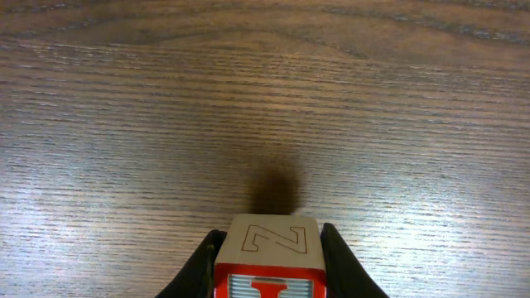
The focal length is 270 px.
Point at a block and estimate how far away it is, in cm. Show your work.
Location: (269, 261)
Endpoints: (217, 256), (323, 256)
Size in pixels = 323 - 217 = 106 px
True size ≈ 3.0 cm
Depth = focal length × true size / size in pixels = 270 × 3.0 / 106 = 7.6 cm
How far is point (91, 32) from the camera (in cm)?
9.0
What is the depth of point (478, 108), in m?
0.099
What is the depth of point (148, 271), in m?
0.119
